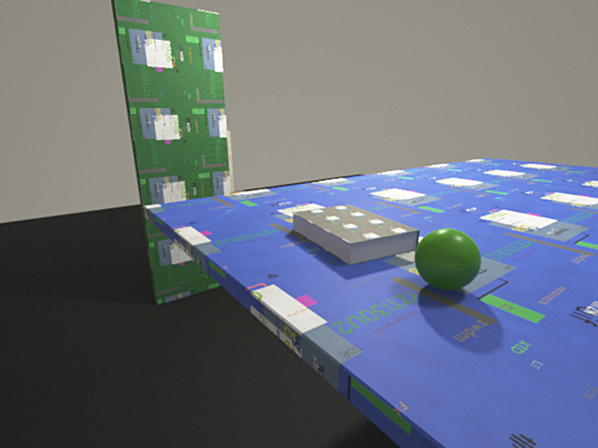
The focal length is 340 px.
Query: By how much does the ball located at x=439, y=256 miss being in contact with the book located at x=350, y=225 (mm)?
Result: 69mm
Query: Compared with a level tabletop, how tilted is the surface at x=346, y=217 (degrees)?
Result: 0 degrees
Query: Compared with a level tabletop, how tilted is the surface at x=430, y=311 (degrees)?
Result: 0 degrees
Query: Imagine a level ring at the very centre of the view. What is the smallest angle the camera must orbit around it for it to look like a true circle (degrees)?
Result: 73 degrees
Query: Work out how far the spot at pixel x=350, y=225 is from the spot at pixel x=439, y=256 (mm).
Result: 192mm
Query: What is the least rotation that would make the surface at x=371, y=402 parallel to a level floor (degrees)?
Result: 90 degrees
